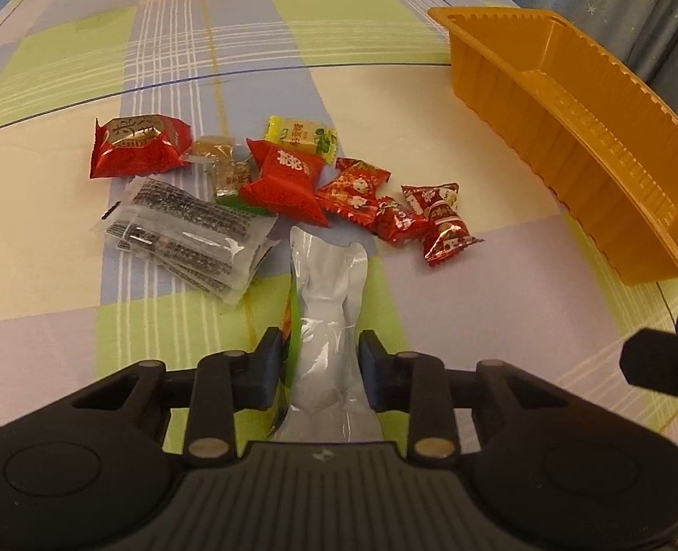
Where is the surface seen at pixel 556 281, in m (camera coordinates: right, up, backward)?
(0.134, -0.006, -0.211)

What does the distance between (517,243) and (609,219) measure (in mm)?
68

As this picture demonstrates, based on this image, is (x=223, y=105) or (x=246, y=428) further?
(x=223, y=105)

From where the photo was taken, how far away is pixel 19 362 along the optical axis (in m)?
0.144

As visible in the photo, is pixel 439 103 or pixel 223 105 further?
pixel 439 103

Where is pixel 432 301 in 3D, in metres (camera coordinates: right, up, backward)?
(0.048, -0.013, -0.195)

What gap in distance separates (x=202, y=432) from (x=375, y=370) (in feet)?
0.182

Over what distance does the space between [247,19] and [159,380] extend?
34.1 cm

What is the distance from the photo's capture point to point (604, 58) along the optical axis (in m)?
0.275

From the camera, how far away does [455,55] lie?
0.246 m

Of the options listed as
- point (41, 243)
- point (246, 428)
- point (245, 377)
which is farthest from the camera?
point (41, 243)

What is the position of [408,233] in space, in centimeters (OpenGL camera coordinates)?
(3.5, 2.1, -19.3)

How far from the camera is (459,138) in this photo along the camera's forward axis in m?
0.256

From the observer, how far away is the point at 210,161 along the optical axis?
18.9 cm

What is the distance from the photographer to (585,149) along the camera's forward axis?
0.594 feet

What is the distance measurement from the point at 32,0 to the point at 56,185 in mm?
441

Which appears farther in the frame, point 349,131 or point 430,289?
point 349,131

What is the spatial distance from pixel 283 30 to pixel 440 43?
154 mm

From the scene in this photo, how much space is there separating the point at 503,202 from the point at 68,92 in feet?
1.114

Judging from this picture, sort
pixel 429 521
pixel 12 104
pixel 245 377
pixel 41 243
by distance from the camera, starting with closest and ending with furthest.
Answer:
pixel 429 521 < pixel 245 377 < pixel 41 243 < pixel 12 104

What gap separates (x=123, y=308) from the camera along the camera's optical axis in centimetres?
16.8

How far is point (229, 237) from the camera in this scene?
0.172 metres

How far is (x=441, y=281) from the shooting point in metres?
0.201
